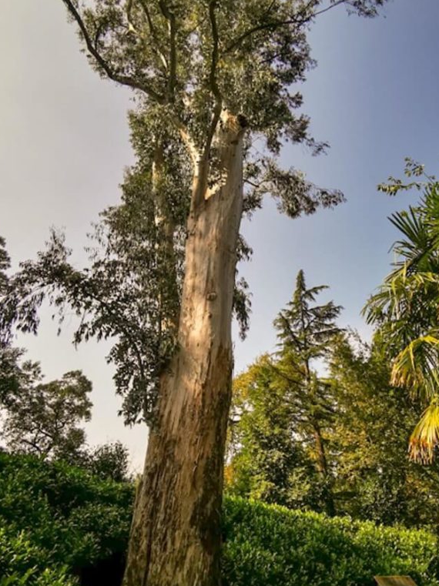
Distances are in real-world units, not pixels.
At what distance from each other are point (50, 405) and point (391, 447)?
44.4 ft

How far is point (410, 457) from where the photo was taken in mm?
4796

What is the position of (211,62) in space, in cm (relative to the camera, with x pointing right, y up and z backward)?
(-11, 334, -623)

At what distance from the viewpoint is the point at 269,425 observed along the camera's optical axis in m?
14.1

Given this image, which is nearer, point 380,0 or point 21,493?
point 21,493

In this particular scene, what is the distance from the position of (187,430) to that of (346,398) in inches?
343

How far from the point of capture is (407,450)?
10.7 m

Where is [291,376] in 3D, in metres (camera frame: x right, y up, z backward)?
(2.76, -3.23, -15.93)

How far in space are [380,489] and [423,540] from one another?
4256 millimetres

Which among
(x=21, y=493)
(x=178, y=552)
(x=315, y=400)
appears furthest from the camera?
(x=315, y=400)

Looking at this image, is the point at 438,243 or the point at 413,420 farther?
the point at 413,420

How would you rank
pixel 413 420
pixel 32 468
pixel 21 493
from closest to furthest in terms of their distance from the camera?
1. pixel 21 493
2. pixel 32 468
3. pixel 413 420

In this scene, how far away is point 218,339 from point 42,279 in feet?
8.30

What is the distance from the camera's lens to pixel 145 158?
873 cm

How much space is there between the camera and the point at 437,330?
563 centimetres

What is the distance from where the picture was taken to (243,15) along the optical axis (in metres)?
7.02

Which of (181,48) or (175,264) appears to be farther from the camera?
(181,48)

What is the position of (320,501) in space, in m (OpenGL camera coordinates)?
(3.09, -6.36, -12.53)

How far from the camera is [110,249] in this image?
6224 mm

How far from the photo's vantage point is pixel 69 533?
5.15m

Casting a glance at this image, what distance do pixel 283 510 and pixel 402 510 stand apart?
5.28 metres

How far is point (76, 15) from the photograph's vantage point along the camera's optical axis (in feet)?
21.2

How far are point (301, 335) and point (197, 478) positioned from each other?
13008 millimetres
